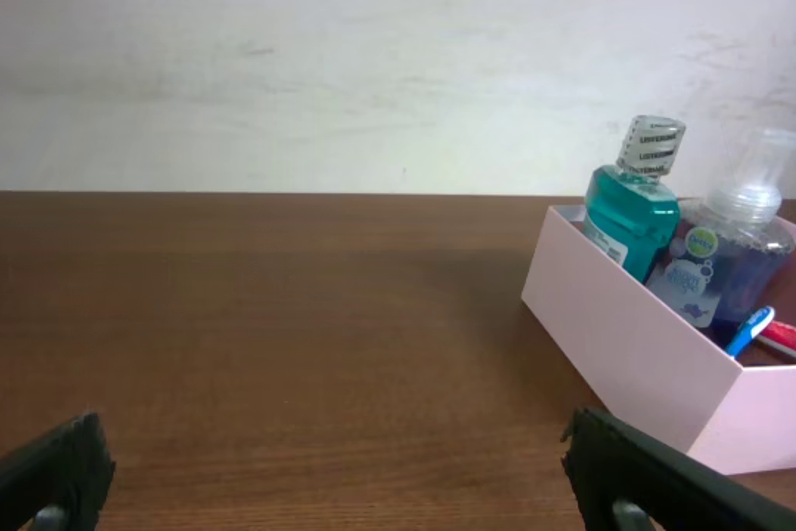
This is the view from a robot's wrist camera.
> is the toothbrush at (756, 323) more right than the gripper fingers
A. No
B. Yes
B
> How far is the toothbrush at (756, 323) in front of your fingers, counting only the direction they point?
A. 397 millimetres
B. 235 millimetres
B
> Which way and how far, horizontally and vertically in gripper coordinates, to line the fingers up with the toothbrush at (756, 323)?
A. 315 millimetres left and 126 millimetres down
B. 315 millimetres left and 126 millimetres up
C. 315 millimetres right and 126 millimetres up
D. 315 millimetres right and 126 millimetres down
D
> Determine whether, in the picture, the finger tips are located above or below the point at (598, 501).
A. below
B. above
B
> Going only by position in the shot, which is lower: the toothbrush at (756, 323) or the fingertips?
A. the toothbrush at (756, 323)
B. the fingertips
B
